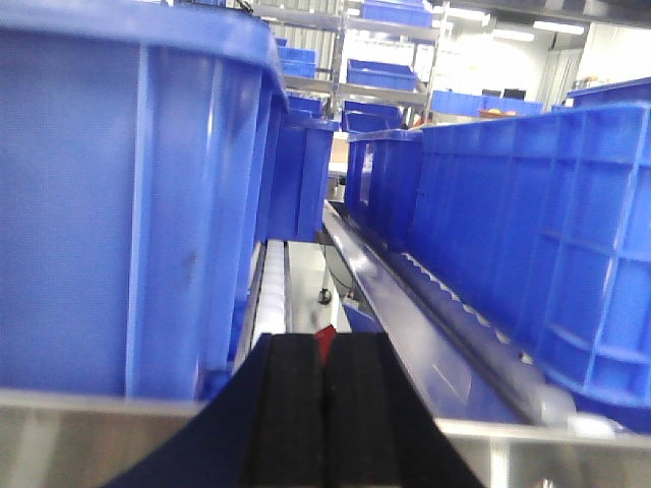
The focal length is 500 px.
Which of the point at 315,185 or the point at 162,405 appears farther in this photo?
the point at 315,185

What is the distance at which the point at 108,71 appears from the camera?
18.9cm

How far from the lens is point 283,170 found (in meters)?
0.658

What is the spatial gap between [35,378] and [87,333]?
3.4 cm

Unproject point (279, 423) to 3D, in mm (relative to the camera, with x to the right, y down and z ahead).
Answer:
(-6, 32, 80)

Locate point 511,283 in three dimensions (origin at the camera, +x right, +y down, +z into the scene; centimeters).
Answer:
(15.0, 4.7, 38.5)

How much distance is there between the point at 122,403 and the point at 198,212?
8.3 centimetres

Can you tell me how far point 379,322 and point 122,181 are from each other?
0.274m

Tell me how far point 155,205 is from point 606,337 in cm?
25.1

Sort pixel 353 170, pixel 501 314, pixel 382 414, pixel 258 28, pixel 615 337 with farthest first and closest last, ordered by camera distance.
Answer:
pixel 353 170
pixel 501 314
pixel 615 337
pixel 258 28
pixel 382 414

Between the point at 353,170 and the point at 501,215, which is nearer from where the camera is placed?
the point at 501,215

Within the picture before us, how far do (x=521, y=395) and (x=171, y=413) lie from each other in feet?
0.712

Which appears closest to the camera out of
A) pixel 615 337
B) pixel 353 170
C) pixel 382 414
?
pixel 382 414

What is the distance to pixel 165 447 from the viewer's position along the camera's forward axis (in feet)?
0.235

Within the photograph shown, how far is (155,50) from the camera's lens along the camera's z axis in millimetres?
189

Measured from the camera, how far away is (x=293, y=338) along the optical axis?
10.5cm

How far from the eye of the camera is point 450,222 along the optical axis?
53.0cm

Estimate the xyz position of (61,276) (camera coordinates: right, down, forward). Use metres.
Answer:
(-0.102, 0.022, 0.203)

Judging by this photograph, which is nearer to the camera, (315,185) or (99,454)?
(99,454)

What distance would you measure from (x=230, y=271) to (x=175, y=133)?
81mm

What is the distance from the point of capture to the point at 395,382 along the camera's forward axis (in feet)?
0.295

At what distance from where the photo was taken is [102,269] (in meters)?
0.206

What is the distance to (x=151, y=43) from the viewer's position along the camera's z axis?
0.182m
